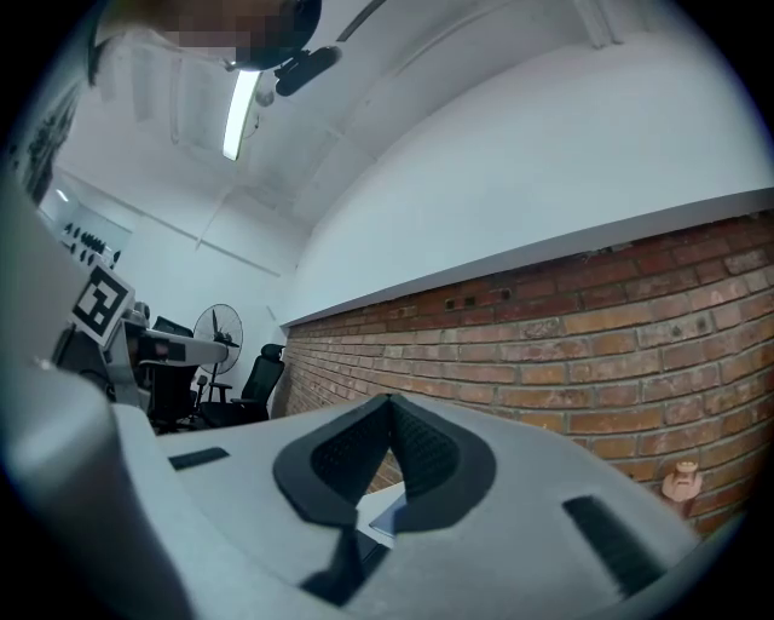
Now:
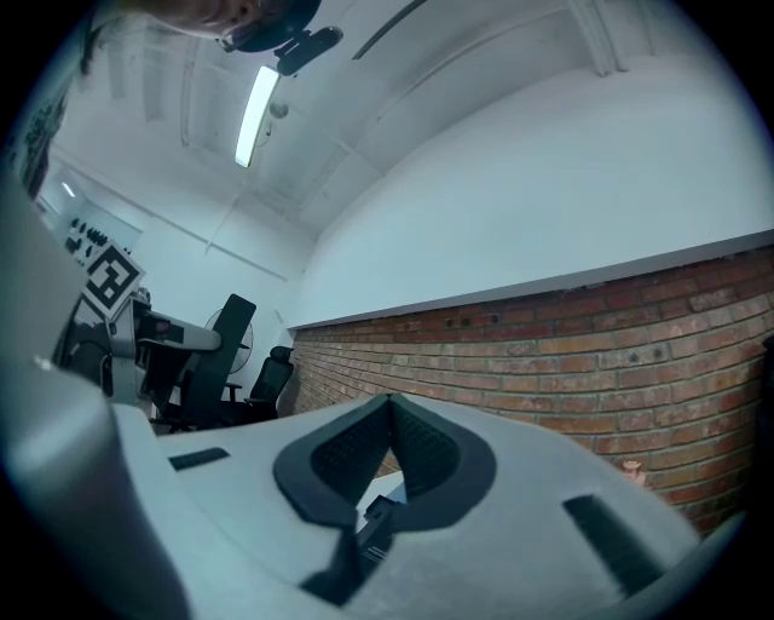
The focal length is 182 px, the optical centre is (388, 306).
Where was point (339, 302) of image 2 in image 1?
[328, 291]
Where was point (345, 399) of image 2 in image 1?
[335, 398]
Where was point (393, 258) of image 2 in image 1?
[384, 237]
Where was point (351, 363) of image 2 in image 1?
[341, 359]
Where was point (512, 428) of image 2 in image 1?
on the gripper
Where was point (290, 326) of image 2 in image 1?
[283, 323]
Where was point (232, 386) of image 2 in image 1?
[222, 387]
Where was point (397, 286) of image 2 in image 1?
[387, 265]
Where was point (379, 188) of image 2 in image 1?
[371, 173]
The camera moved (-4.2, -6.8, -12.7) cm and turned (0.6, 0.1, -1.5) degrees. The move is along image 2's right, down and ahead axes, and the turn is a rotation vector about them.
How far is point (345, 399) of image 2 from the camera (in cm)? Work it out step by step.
In image 1: (335, 398)
Lens distortion: too large to triangulate
Estimated depth ~ 107.8 cm
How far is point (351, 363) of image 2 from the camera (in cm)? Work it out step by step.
In image 1: (341, 359)
Lens distortion: small
Without the rotation = (341, 359) rotated by (-0.6, -0.1, 1.5) degrees = (339, 360)
Shift in x = 339 - 351 = -12 px
Pixels from centre = 339 - 388 = -49 px
Depth = (focal length * move right - pixels from centre * move ahead) / shift = (182 * (-4.2) - (-49) * (-12.7)) / (-12) = (-764.4 - 622.3) / (-12) = -1386.7 / (-12) = 115.6 cm
